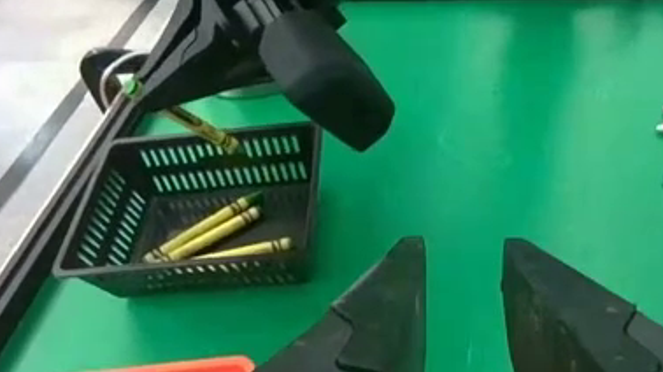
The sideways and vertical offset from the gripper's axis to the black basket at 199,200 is 17 cm to the left and 12 cm down.
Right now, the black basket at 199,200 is 36 cm from the gripper tips.
